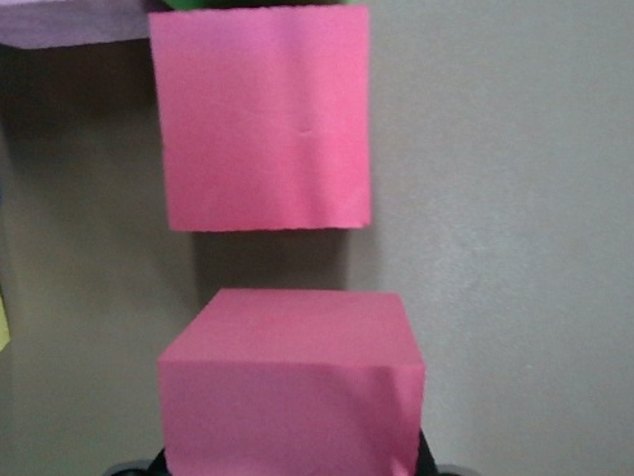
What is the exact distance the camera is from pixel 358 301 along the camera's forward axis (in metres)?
0.157

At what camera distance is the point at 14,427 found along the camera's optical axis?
0.768 feet

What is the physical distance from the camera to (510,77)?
191 millimetres

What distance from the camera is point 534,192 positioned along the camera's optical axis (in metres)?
0.200

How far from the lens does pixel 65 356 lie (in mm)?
225

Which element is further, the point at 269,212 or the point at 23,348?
the point at 23,348

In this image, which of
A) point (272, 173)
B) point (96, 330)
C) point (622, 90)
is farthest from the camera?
point (96, 330)

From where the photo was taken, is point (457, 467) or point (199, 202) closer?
point (199, 202)

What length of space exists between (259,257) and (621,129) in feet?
0.501

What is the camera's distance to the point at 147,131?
0.201 metres

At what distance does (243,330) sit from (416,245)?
0.334 feet

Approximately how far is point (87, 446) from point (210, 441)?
159 mm

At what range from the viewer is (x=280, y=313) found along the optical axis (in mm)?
142

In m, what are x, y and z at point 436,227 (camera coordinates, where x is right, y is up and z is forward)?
(0.049, 0.004, 0.205)

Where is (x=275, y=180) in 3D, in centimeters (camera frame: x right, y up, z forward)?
(-1.2, 1.6, 14.5)

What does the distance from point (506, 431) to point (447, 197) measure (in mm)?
114

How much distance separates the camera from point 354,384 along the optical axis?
0.350 ft

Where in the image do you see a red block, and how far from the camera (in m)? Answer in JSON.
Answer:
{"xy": [289, 388], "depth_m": 0.108}
